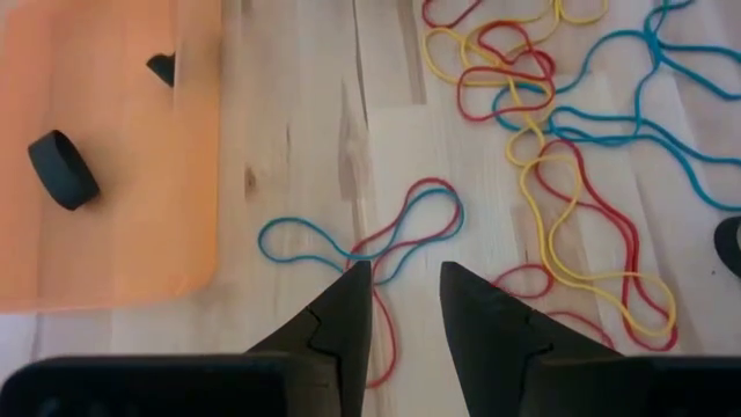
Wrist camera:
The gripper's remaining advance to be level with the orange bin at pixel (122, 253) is 12.3 cm.
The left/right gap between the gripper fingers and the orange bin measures 17.6 cm to the left.
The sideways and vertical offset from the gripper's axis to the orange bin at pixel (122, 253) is 17.6 cm to the left and 5.3 cm down.
